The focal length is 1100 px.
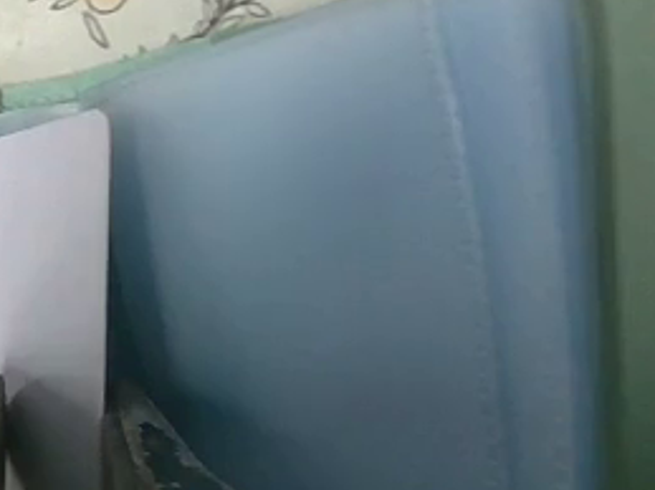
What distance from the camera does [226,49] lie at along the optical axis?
12.9cm

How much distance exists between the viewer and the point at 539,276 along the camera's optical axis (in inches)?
4.39

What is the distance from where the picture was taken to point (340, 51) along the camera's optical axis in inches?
4.74

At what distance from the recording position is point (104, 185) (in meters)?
0.132

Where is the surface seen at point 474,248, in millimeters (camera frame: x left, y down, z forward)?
(-13, 0, 114)

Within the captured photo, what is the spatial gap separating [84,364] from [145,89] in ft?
0.114

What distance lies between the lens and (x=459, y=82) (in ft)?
0.375

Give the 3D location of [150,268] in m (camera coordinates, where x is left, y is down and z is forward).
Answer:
(0.022, 0.003, 0.134)

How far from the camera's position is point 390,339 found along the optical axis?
11.8cm

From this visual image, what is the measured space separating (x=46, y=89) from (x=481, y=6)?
0.077 m

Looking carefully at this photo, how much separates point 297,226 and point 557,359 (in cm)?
3.0

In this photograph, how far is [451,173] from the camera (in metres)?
0.115

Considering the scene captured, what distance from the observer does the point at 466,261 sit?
114mm

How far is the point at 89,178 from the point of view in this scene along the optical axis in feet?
0.437

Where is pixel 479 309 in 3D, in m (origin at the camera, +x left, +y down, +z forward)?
(-0.014, 0.006, 0.114)

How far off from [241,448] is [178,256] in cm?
2.4
